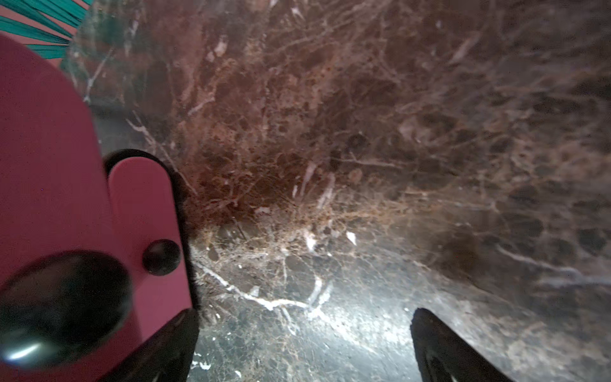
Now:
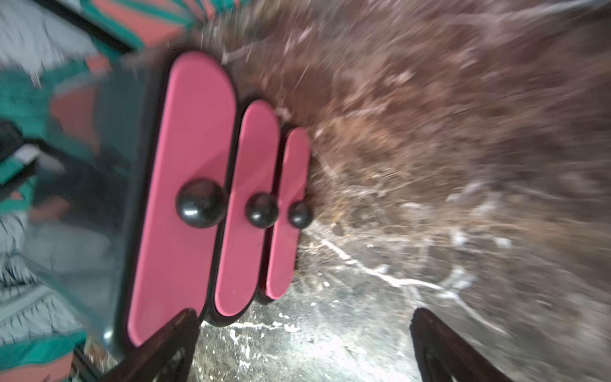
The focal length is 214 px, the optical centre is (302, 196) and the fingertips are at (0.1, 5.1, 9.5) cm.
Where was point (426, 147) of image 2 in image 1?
[258, 133]
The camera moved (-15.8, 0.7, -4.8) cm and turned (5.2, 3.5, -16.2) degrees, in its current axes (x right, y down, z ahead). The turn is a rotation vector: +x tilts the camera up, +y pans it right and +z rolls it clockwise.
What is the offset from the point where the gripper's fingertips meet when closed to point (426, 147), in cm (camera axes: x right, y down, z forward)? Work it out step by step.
In image 1: (258, 133)
Lens distortion: small
Without the rotation = (258, 133) rotated by (-5.2, -3.5, 16.2) degrees = (262, 141)
Disparity in x = 262 - 426 = -164 px
Pixels from centre = 262 - 302 = -40 px
Depth = (focal length * move right - pixels from centre * move ahead) / disparity = (214 * (-15.8) - (-40) * (-4.8)) / (-164) = (-3381.2 - 192) / (-164) = -3573.2 / (-164) = 21.8 cm
Right of the camera ≈ 12.6 cm
Down from the camera ≈ -4.7 cm
From the fingertips = (right, down, depth) - fingertips = (12.6, -4.7, 21.8) - (0.1, 5.1, 9.5) = (12.5, -9.8, 12.3) cm
Between the fingers? no
